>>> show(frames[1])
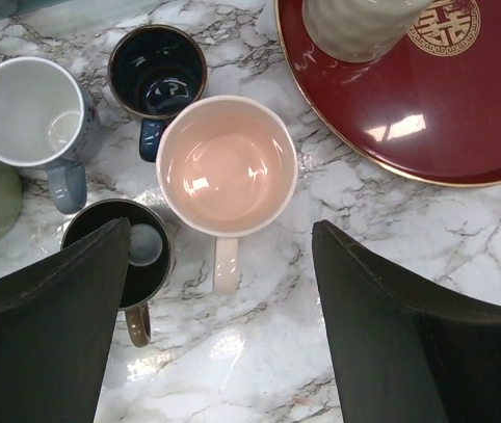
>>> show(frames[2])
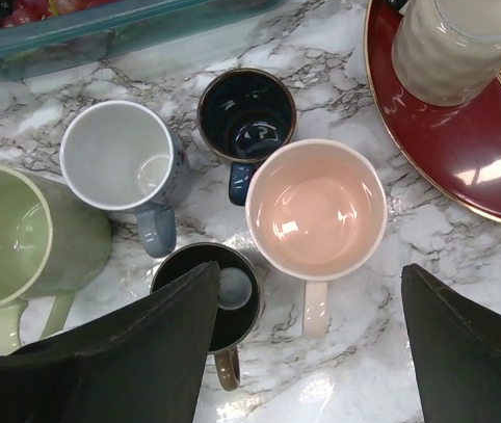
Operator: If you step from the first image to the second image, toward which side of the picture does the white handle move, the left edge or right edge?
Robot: right edge
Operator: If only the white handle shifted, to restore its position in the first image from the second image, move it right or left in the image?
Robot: left
